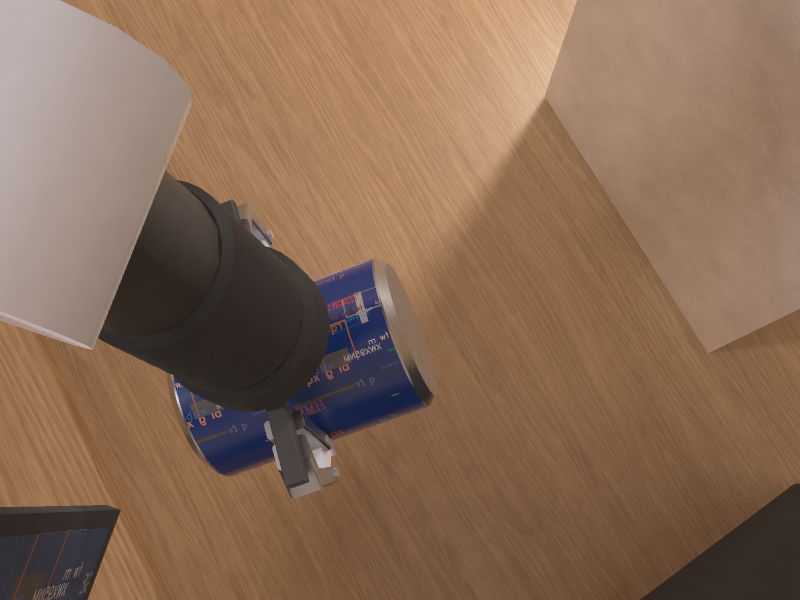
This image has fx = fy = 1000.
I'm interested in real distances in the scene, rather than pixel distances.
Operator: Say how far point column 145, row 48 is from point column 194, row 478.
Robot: about 4.1 feet
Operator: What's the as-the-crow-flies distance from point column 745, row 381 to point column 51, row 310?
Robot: about 4.5 feet
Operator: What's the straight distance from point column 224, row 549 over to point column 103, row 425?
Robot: about 0.8 feet
